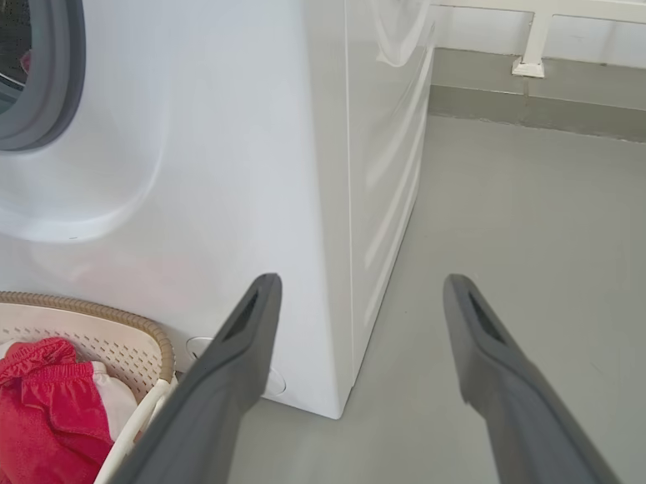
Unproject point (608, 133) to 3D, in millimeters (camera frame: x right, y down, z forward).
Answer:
(632, -241, 864)

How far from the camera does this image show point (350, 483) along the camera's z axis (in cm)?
40.6

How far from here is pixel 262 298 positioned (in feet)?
0.305

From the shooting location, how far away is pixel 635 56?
95.4 cm

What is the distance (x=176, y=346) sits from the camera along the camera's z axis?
42.6 cm

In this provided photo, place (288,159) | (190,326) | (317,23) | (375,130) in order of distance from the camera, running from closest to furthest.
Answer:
(317,23) → (288,159) → (375,130) → (190,326)

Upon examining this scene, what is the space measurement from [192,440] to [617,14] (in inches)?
45.05

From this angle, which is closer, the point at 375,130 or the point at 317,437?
the point at 375,130

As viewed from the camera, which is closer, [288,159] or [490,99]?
[288,159]

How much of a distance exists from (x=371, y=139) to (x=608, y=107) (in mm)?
815

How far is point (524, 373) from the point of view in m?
0.071

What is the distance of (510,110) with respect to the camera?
0.915 meters

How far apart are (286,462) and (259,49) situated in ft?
1.317

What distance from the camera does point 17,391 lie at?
1.426ft

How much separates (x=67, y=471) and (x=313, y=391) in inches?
9.71

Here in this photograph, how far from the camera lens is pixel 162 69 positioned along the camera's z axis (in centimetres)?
22.6

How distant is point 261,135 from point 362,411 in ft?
1.180

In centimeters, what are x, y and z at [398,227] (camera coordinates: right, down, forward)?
(10.6, -2.0, 57.3)

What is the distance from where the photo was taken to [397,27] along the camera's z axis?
0.311 meters

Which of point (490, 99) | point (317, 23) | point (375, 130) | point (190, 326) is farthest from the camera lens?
point (490, 99)

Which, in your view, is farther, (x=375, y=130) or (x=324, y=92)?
(x=375, y=130)

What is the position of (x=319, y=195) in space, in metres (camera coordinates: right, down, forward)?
(-0.002, -0.026, 0.229)
